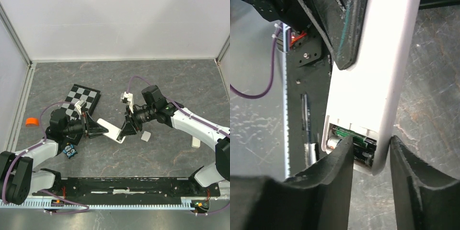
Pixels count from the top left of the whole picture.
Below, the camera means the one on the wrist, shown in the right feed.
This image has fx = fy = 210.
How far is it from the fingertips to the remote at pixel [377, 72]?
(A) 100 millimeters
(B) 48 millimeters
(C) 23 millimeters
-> B
